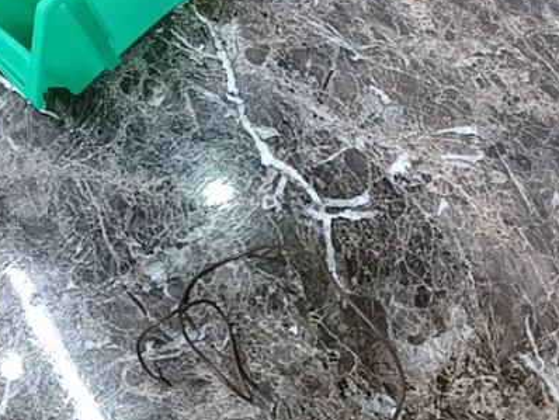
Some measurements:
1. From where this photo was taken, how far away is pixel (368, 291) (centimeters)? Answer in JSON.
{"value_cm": 22.2}
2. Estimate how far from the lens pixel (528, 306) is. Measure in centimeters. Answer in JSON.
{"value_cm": 20.7}
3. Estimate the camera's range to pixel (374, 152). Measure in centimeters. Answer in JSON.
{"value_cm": 25.1}
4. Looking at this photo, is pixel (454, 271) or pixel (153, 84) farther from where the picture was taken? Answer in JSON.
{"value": "pixel (153, 84)"}
